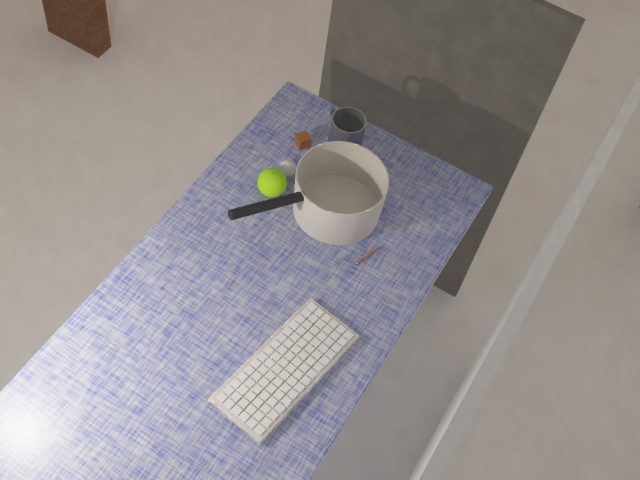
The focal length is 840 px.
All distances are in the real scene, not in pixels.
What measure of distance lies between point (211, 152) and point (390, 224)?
1.255 m

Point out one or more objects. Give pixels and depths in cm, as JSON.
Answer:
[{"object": "pot", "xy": [333, 189], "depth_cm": 190.2}, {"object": "mug", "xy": [347, 123], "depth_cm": 197.0}]

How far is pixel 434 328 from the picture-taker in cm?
265.9

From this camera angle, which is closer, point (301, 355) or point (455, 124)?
point (301, 355)

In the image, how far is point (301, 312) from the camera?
1699 millimetres

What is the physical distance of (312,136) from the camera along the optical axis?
199.0 cm

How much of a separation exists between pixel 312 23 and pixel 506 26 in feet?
5.314

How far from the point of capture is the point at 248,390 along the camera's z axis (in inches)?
62.79

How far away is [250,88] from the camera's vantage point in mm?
3162

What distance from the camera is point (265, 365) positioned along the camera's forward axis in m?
1.628

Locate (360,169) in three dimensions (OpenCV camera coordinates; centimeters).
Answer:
(9.1, -15.8, 188.9)

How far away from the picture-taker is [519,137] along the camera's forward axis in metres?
2.107

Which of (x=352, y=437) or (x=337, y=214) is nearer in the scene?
(x=337, y=214)

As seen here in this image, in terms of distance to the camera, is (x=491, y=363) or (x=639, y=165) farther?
(x=639, y=165)

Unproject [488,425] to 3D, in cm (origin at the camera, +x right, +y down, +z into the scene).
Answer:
(49.9, 55.0, 249.1)

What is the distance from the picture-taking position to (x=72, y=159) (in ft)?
9.470

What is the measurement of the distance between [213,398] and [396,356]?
1.102 m

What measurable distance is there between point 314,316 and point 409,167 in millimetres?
476
